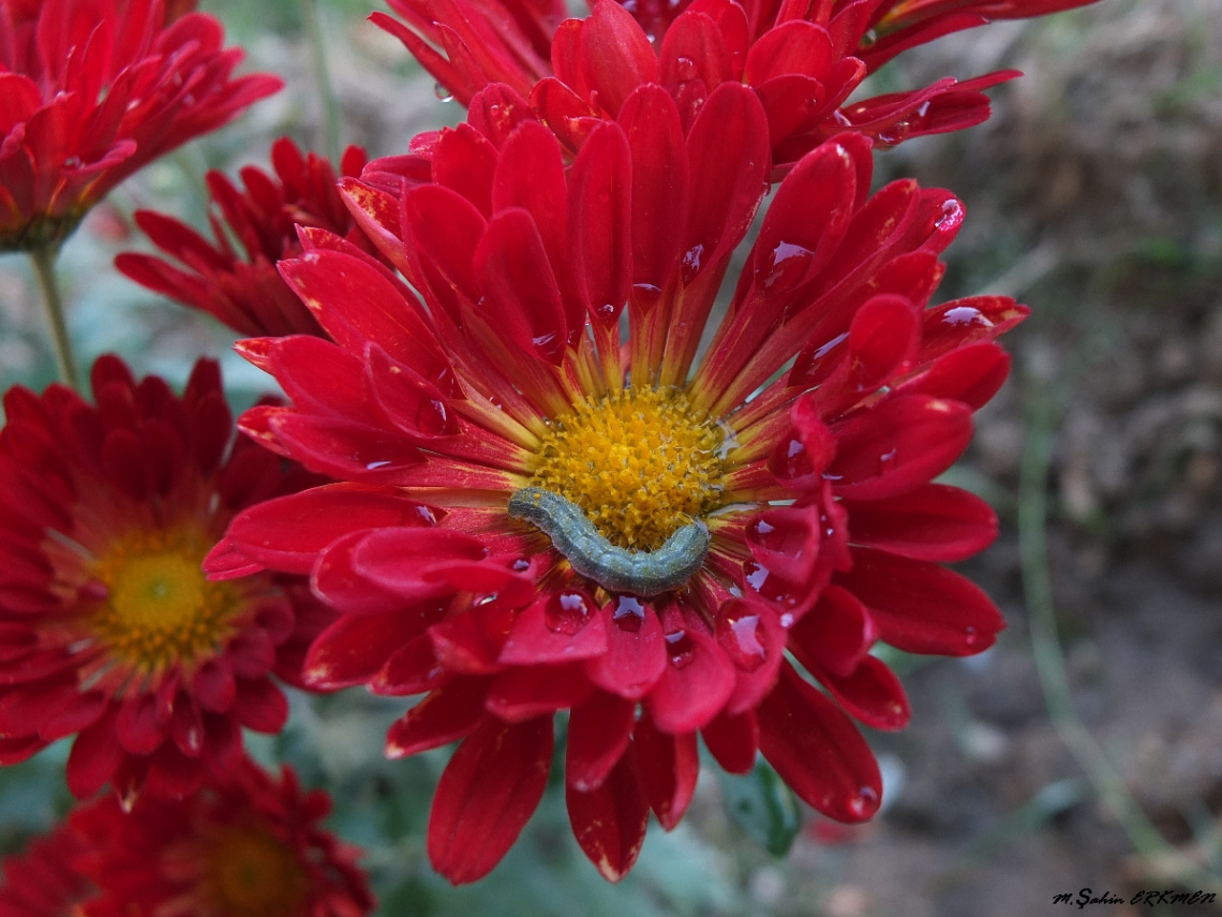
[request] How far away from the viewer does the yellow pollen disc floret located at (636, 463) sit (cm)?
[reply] 11.6
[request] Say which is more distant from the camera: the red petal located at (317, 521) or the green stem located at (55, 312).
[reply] green stem
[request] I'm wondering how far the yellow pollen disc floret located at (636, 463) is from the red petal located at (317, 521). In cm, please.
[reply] 3.2
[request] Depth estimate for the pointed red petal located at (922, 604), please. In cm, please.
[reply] 9.2
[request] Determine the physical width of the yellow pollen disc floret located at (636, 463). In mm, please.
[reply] 14
